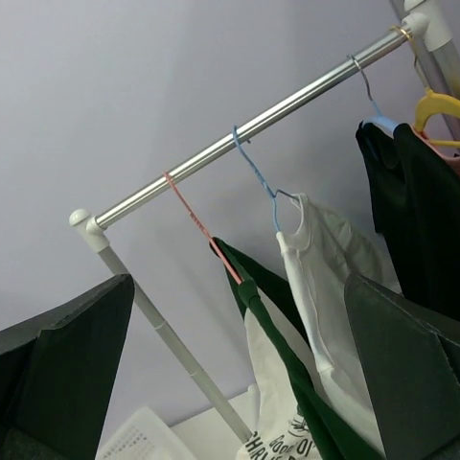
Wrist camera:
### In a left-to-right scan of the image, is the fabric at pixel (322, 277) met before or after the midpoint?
after

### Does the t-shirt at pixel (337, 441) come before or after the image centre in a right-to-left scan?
before

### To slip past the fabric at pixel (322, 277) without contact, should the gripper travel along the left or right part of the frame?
left

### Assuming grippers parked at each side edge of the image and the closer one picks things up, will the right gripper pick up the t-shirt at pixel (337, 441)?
yes

